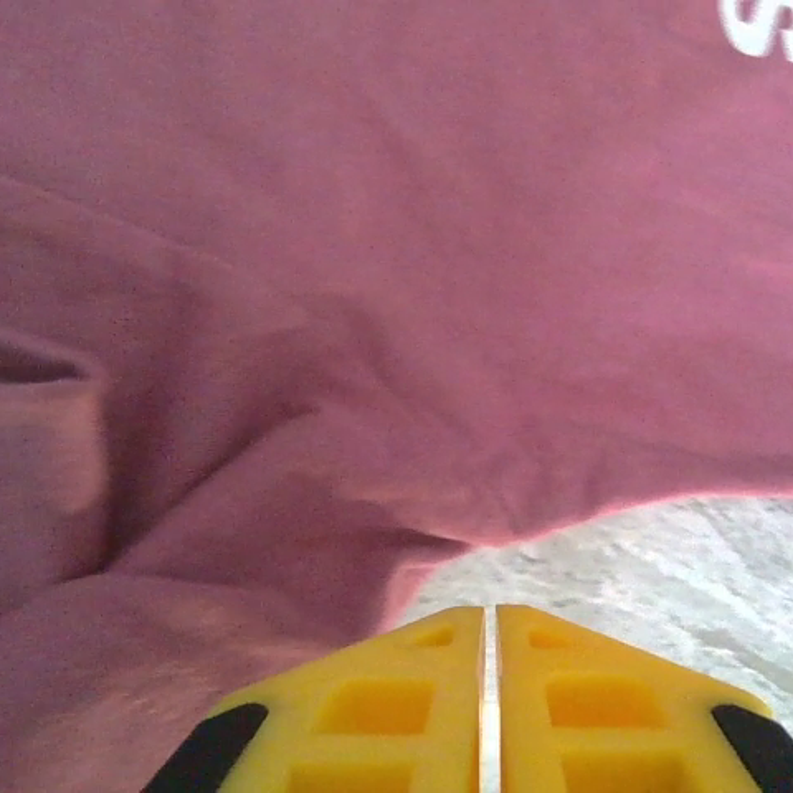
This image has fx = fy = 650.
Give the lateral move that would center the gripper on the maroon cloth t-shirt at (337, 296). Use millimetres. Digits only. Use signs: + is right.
-32
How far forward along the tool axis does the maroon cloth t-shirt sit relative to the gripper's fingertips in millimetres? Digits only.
62
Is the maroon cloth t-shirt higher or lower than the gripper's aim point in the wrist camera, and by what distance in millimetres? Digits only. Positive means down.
-32
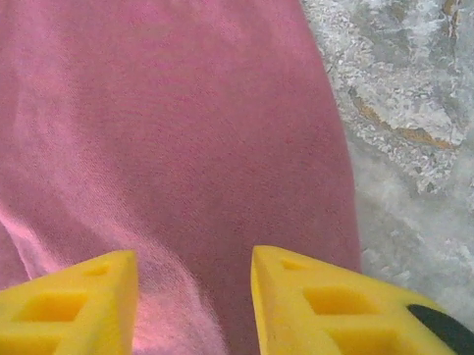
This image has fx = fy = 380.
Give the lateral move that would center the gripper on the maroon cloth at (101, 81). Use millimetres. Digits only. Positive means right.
-38
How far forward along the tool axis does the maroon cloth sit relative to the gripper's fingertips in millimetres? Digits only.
84
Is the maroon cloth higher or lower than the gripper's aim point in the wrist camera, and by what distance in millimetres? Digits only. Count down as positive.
-18
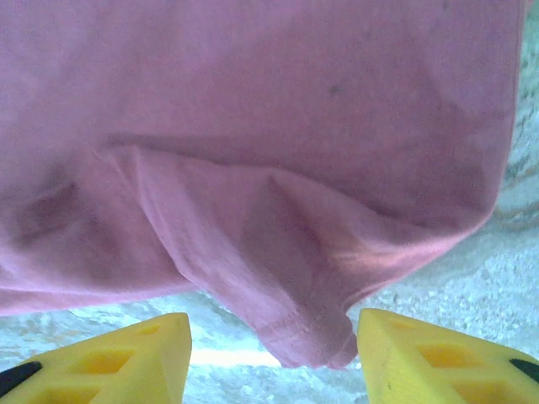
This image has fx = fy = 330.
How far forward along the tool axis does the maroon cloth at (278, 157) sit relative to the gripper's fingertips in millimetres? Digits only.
67
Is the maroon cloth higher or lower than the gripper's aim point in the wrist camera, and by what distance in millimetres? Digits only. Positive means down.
-29
